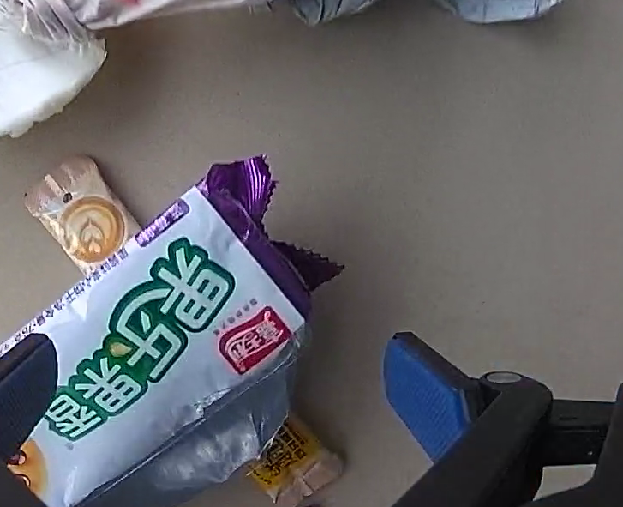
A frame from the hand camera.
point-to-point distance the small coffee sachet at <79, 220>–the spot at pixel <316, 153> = 0.102 m.
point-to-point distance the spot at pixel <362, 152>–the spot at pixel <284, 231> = 0.048 m.
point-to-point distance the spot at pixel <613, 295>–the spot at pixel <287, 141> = 0.176 m.
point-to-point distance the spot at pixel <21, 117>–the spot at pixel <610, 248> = 0.272 m.
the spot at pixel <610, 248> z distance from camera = 0.292 m.
